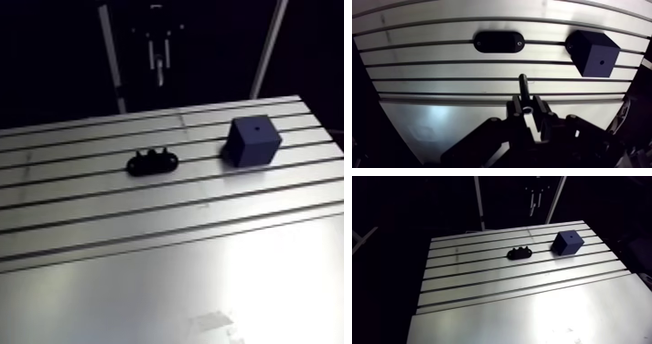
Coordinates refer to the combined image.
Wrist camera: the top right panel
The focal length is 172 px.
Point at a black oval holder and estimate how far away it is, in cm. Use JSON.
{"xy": [499, 42], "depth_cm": 32.9}
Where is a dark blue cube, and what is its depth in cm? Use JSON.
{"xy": [595, 53], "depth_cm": 28.0}
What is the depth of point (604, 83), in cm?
41.6
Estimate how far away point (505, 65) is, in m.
0.387
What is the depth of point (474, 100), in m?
0.458
